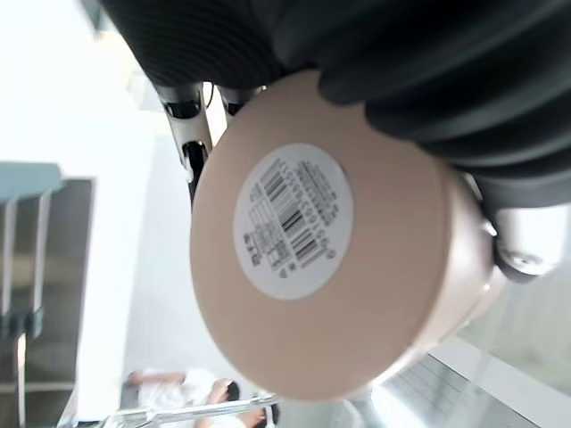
1. Find the distance between the spot at pixel (291, 257) and the camera. In millimeters, please. Roughly is fine.
82 millimeters
2. i need the depth for the spot at pixel (198, 133)
In millimeters, please. Roughly is fine.
131 millimeters
3. Is distance camera to the spot at pixel (448, 121) smaller than 30 millimeters? (Y/N)
N
